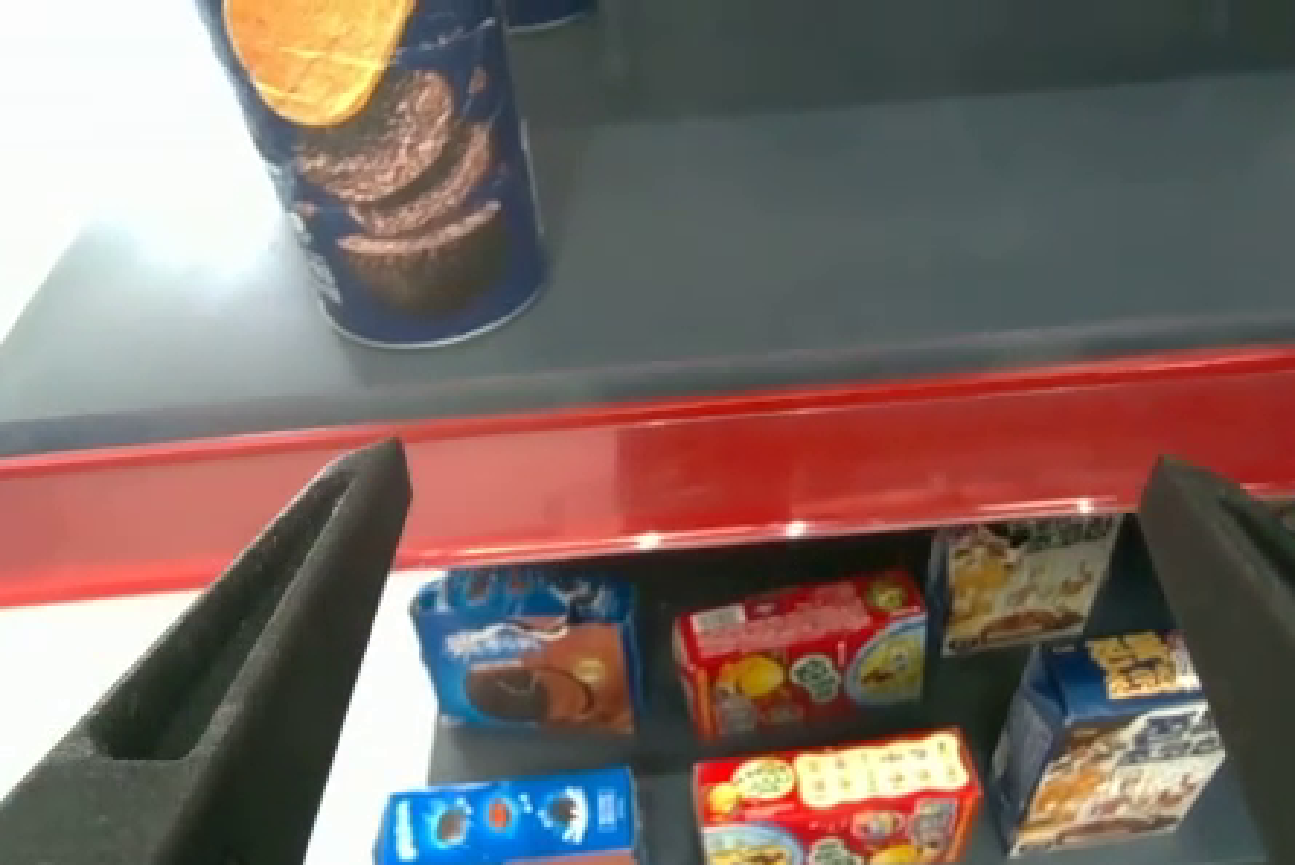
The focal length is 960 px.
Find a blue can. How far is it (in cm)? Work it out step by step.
Pixel: (388, 147)
Edge pixels: (275, 180), (522, 140)
Span in pixels = √((522 − 275)² + (180 − 140)²) = 250 px
True span ≈ 5.6 cm
Depth = focal length × true span / span in pixels = 960 × 5.6 / 250 = 21.5 cm
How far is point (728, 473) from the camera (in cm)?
23.5
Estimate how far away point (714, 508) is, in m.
0.238
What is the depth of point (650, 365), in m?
0.231
